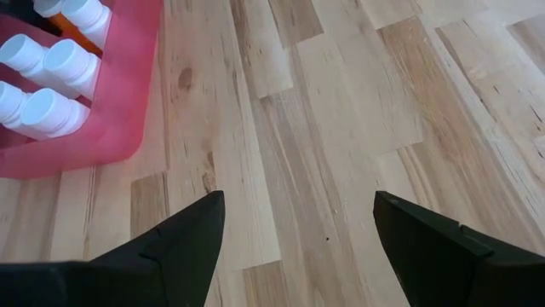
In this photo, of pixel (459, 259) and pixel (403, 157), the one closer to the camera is pixel (459, 259).
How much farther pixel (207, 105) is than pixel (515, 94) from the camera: 7.7 centimetres.
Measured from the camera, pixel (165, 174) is 26.0 centimetres away.
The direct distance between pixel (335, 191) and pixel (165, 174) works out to 15.7 centimetres.
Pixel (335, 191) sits 21.1 centimetres from the camera.
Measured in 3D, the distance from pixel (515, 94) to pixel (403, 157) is 9.4 centimetres.
